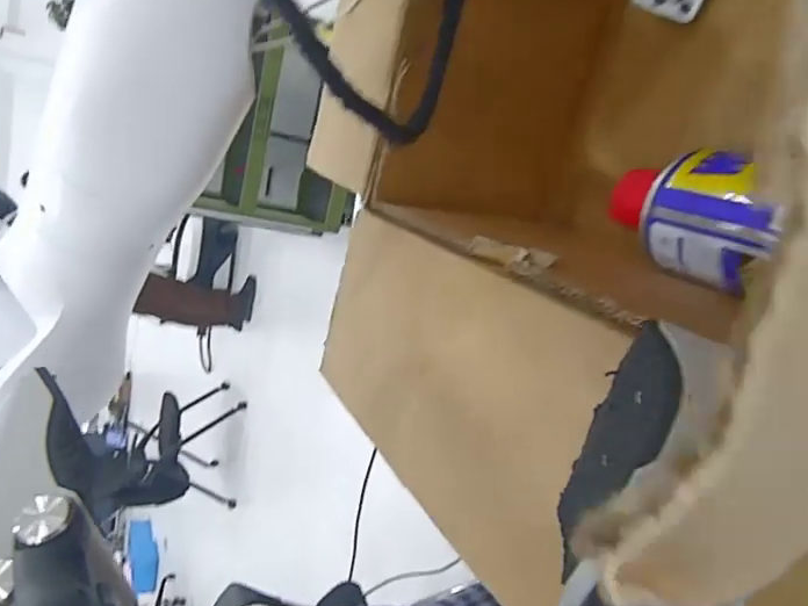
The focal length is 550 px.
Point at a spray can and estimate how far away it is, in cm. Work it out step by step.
Position in the image: (701, 217)
Endpoints: (672, 272), (721, 151)
Span in pixels = √((721 - 672)² + (272 - 151)²) = 131 px
Actual span ≈ 6.1 cm
Depth = focal length × actual span / span in pixels = 550 × 6.1 / 131 = 25.6 cm
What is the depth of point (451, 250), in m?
0.273
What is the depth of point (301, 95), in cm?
194.8
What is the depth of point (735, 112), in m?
0.292
